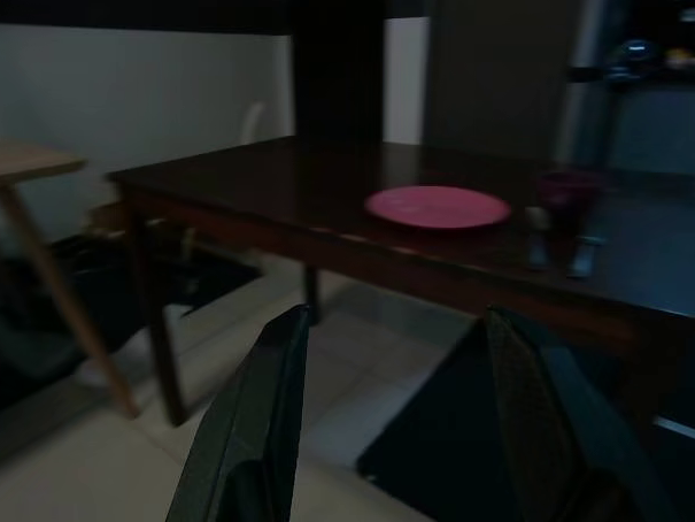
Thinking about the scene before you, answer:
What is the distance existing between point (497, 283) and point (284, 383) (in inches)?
18.02

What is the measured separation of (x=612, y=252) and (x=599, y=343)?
0.425 feet

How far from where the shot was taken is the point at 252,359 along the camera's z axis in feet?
0.278

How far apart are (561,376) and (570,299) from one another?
433 millimetres

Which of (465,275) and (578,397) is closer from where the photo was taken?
(578,397)

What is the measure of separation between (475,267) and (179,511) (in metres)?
0.478

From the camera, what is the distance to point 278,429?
0.236 ft

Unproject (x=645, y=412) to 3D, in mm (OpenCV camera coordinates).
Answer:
(302, 153, 472)

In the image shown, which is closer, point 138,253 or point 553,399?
point 553,399

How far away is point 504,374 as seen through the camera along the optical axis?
0.315 feet

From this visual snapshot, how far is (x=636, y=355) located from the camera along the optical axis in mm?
455

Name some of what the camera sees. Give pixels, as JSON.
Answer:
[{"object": "plate", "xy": [438, 206]}]

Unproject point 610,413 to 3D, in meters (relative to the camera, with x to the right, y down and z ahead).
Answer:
(0.043, 0.025, 0.075)

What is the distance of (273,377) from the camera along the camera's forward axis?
7.8 cm

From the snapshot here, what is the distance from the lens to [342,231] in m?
0.612

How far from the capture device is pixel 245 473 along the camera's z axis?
2.54 inches

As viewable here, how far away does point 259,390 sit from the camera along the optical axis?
2.98 inches

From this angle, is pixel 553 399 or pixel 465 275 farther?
pixel 465 275
